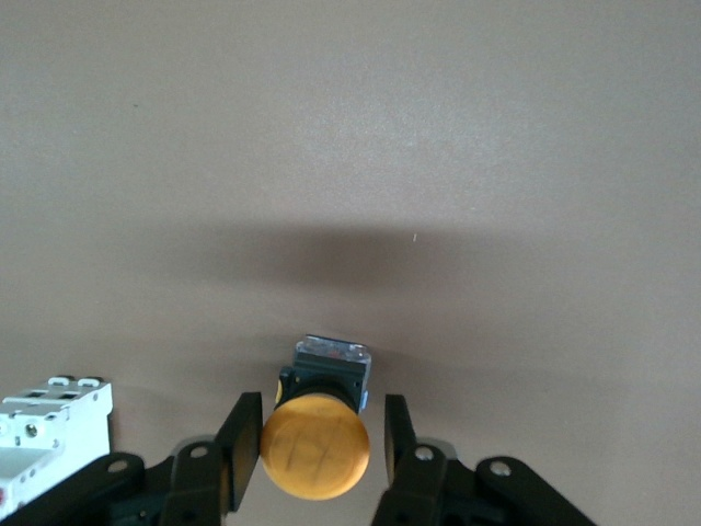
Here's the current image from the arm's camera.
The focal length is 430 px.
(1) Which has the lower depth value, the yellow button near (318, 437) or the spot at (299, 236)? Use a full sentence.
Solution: Between the yellow button near (318, 437) and the spot at (299, 236), the one more in the foreground is the yellow button near (318, 437).
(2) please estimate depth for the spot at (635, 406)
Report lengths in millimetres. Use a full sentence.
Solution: The estimated depth of the spot at (635, 406) from the camera is 212 millimetres.
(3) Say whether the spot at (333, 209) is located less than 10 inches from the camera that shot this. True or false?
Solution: true
